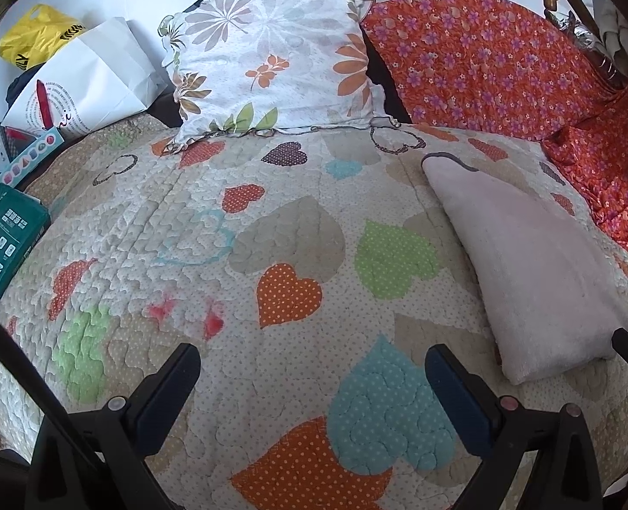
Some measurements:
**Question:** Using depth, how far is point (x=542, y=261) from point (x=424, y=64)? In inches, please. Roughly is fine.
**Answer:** Approximately 20 inches.

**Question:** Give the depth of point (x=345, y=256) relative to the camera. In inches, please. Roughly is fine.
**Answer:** Approximately 9 inches.

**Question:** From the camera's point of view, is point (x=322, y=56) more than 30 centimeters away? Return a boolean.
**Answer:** True

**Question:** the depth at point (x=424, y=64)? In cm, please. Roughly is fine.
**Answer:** Approximately 44 centimeters.

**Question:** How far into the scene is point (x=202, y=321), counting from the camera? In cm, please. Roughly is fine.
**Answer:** Approximately 19 centimeters.

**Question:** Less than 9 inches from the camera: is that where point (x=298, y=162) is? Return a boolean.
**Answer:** False

